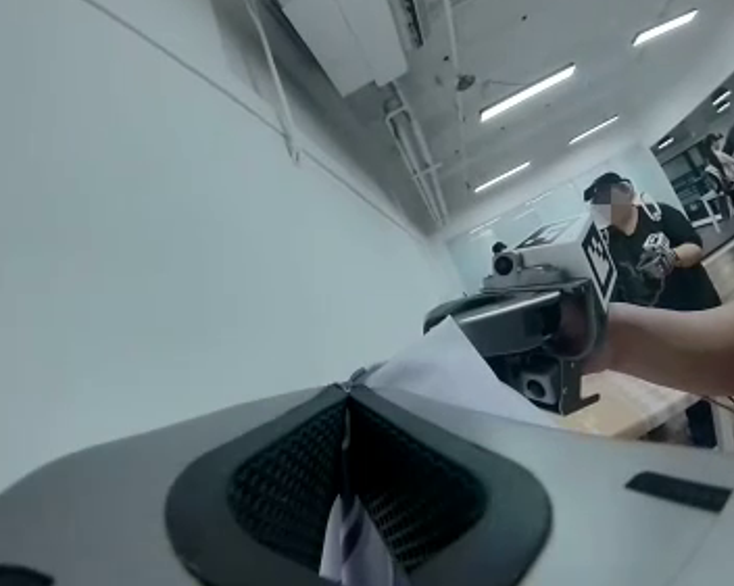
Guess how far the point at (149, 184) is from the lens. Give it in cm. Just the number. 43.3
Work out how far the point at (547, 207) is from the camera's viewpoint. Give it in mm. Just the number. 5992
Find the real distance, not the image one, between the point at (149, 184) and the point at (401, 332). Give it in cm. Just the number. 127.7
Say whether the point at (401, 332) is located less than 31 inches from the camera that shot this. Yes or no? No.
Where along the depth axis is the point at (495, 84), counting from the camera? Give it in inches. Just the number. 137.7
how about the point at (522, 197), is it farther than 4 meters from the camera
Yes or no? Yes.
